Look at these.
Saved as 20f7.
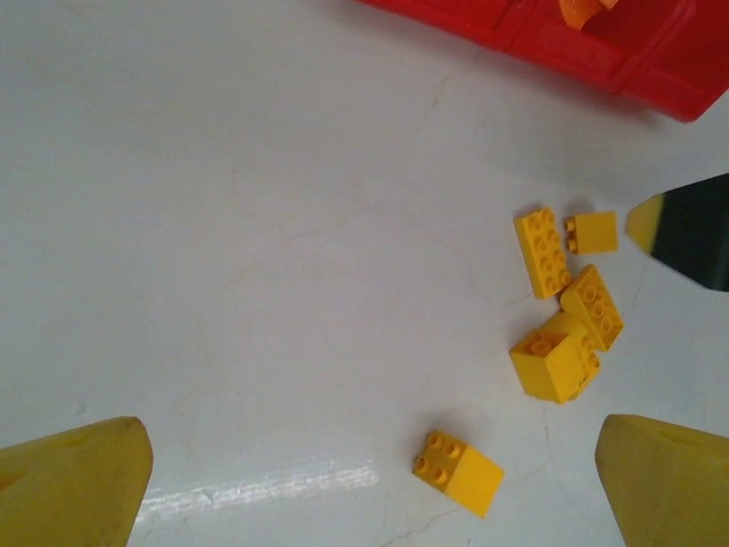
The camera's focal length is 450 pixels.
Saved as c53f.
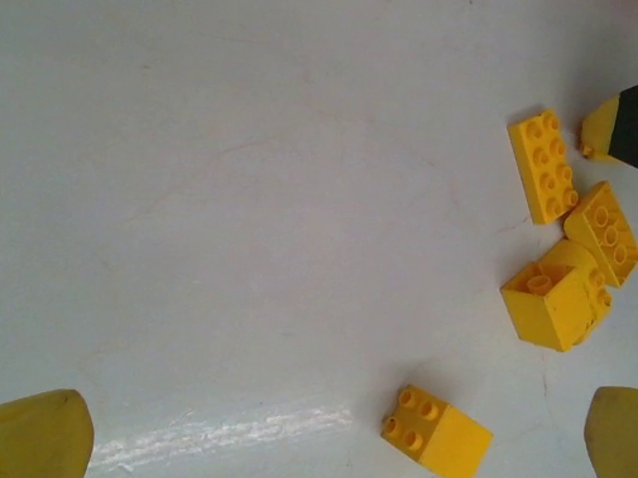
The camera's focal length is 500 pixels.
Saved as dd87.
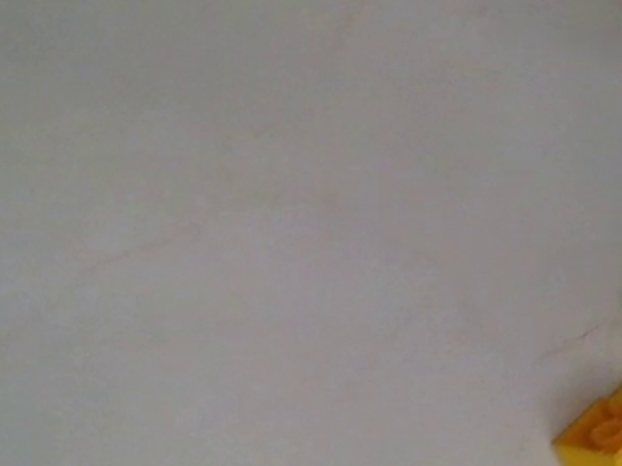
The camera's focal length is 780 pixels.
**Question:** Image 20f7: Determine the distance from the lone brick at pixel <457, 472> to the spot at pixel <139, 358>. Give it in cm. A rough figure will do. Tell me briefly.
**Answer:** About 18 cm.

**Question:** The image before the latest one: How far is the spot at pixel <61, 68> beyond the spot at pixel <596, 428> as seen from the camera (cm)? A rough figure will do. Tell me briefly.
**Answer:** 9 cm more distance.

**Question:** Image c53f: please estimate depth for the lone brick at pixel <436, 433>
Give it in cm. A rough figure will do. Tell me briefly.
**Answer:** The lone brick at pixel <436, 433> sits about 23 cm away.

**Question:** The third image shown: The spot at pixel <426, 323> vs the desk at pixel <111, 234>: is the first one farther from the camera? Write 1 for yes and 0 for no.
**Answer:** 1

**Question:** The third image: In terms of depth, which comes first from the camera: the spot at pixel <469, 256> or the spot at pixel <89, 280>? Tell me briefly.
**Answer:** The closer one is the spot at pixel <89, 280>.

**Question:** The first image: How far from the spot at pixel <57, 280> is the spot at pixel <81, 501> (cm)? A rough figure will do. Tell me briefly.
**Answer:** It's about 15 cm.

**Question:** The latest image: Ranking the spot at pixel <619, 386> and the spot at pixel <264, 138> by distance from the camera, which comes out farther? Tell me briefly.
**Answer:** The spot at pixel <619, 386> lies farther out.

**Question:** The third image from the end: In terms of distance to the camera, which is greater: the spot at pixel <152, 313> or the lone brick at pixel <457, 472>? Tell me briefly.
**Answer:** I think the lone brick at pixel <457, 472>.

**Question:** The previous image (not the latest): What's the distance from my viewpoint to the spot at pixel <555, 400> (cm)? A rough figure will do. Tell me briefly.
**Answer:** About 32 cm from the camera.

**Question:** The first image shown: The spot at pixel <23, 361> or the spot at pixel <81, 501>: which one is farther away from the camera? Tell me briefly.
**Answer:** Farther: the spot at pixel <23, 361>

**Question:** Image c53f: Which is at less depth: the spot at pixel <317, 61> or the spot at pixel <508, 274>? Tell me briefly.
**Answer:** The spot at pixel <317, 61> is closer to the camera.

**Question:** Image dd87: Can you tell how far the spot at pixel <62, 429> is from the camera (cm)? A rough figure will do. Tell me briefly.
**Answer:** 21 cm from the camera.

